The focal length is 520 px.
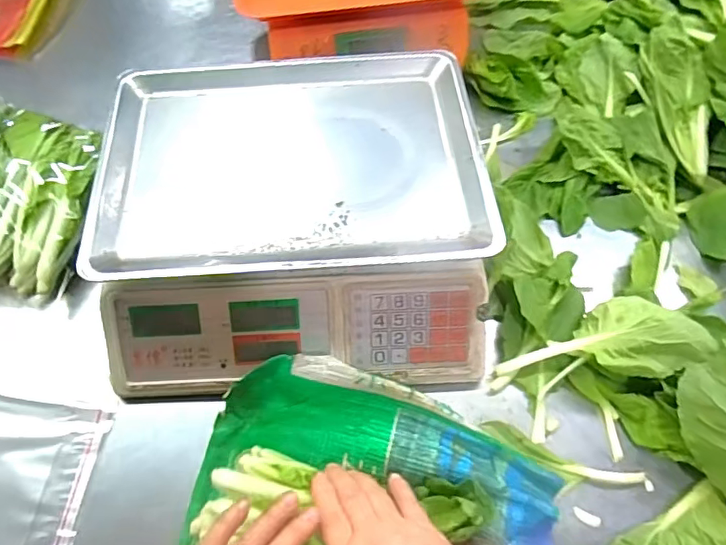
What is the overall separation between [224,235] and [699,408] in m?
0.40

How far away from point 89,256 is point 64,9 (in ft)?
1.69

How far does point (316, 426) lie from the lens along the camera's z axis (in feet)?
1.44

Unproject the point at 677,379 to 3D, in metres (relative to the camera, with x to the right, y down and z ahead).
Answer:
(0.258, 0.089, 0.453)

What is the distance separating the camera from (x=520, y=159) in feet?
2.04

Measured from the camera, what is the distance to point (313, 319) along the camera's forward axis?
1.475 ft

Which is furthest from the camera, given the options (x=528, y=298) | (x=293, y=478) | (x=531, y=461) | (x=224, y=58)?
(x=224, y=58)

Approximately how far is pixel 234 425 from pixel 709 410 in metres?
0.38

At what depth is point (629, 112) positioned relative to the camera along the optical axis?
23.76 inches

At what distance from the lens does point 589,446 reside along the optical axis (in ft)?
1.54

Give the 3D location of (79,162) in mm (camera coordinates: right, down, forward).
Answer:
(-284, -110, 506)

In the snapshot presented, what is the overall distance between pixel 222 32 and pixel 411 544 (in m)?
0.68

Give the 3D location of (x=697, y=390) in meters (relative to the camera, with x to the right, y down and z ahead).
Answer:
(0.263, 0.094, 0.435)

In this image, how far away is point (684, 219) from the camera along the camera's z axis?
1.930ft

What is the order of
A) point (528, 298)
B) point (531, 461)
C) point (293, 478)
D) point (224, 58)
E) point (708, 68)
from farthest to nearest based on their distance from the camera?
point (224, 58)
point (708, 68)
point (528, 298)
point (531, 461)
point (293, 478)

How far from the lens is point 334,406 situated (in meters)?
0.44

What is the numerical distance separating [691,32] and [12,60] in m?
0.81

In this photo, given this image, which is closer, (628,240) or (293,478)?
(293,478)

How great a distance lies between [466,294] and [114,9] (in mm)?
650

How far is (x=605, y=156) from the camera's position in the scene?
0.58 m

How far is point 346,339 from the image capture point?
1.500ft

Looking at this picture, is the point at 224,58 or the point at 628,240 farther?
the point at 224,58

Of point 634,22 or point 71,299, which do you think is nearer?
point 71,299
